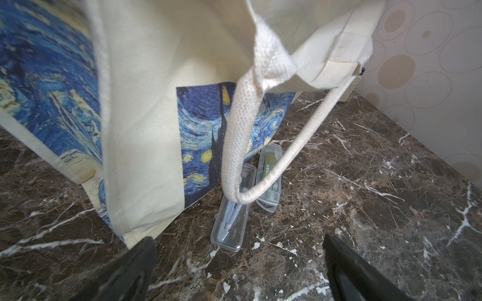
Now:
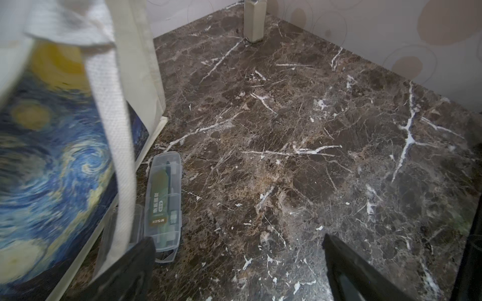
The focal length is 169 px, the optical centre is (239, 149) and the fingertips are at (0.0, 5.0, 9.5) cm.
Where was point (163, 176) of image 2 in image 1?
[272, 157]
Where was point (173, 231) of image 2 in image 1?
[274, 194]
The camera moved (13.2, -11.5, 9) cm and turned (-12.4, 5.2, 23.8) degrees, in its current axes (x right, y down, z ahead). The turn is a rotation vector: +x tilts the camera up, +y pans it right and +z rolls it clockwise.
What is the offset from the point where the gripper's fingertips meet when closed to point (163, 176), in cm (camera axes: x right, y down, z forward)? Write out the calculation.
Same point in image 1: (272, 157)
Lens distortion: small
Without the rotation = (272, 157) rotated by (12.4, -5.2, -23.8) degrees = (250, 110)
Shift in x = 250 - 163 = 87 px
Pixels from centre = 250 - 239 = 11 px
Depth = (focal length * move right - pixels from centre * move ahead) / shift = (169 * 13.2 - 11 * 9) / 87 = (2230.8 - 99) / 87 = 2131.8 / 87 = 24.5 cm
Right of the camera ~ -11.0 cm
Down from the camera ~ 3.7 cm
Offset = (right, down, depth) - fingertips = (-11.0, 3.7, 24.5) - (0.0, 5.0, 9.5) = (-11.0, -1.3, 15.0) cm
Between the fingers? no
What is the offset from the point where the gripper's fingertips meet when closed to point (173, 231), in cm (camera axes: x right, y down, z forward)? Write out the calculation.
Same point in image 1: (274, 194)
Lens distortion: small
Without the rotation = (274, 194) rotated by (12.4, -5.2, -23.8) degrees = (265, 143)
Shift in x = 265 - 173 = 92 px
Pixels from centre = 265 - 239 = 26 px
Depth = (focal length * move right - pixels from centre * move ahead) / shift = (169 * 13.2 - 26 * 9) / 92 = (2230.8 - 234) / 92 = 1996.8 / 92 = 21.7 cm
Right of the camera ~ -8.5 cm
Down from the camera ~ 9.9 cm
Offset = (right, down, depth) - fingertips = (-8.5, 9.9, 21.7) - (0.0, 5.0, 9.5) = (-8.5, 4.9, 12.2) cm
Between the fingers? no
